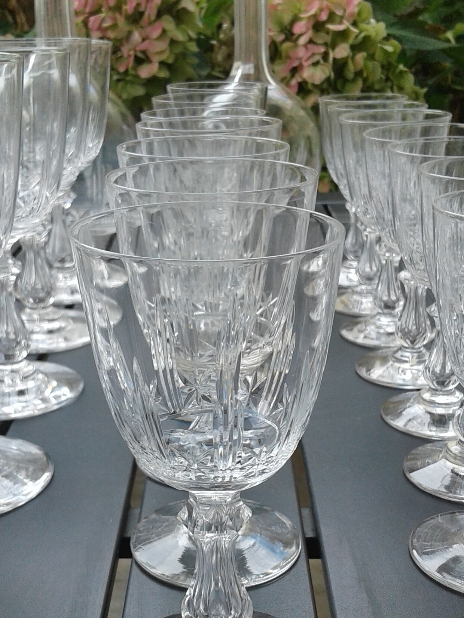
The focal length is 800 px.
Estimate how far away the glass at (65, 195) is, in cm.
58.1
